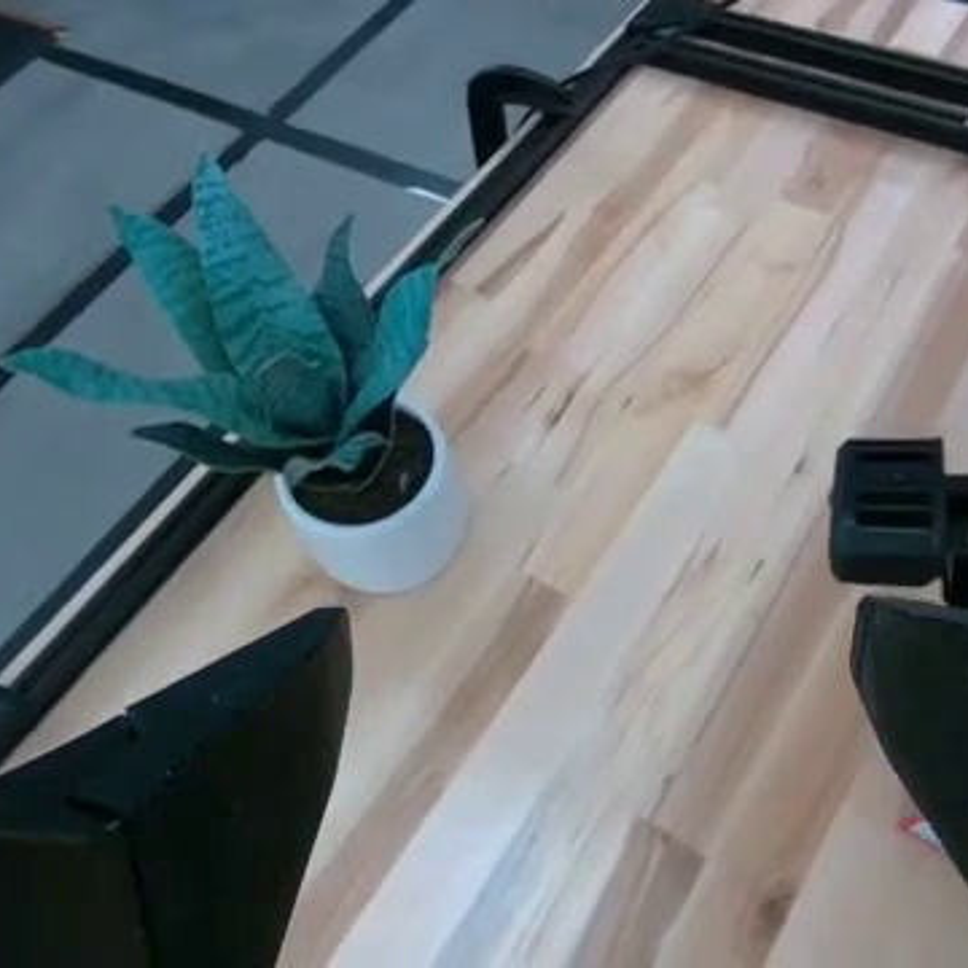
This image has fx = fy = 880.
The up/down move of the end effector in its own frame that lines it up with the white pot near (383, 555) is 144 millimeters down.
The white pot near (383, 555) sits 389 millimeters from the gripper's fingertips.
